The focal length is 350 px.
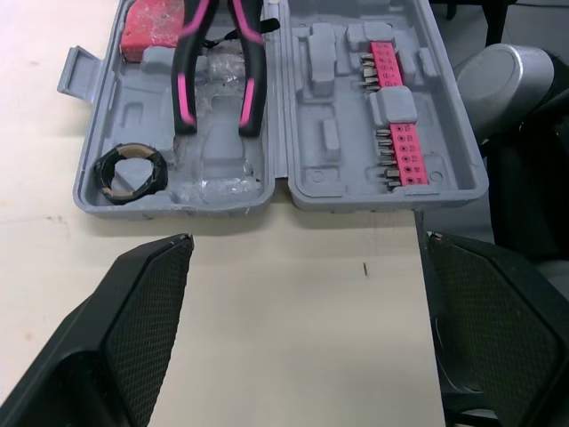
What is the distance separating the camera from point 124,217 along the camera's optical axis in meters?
0.211

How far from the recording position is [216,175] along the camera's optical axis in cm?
22.3

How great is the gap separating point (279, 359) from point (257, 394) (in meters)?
0.020

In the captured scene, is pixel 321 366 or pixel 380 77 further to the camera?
pixel 380 77

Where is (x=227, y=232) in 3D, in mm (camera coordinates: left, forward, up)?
(35, 212, -12)

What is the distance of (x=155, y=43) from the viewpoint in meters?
0.260

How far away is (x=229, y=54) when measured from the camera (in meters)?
0.266

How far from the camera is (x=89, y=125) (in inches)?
8.92

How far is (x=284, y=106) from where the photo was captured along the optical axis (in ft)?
0.781

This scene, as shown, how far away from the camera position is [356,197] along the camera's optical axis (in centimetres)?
19.8

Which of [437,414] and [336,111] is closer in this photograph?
[437,414]

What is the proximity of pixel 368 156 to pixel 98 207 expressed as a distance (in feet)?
0.546

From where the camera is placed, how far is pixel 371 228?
210 mm

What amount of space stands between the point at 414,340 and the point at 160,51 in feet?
0.853

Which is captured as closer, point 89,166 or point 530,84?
point 89,166

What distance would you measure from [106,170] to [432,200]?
197 millimetres

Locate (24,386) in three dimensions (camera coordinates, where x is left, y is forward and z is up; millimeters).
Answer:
(40, 53, -26)

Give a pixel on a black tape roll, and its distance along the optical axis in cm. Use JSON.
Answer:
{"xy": [132, 173], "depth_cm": 22.1}
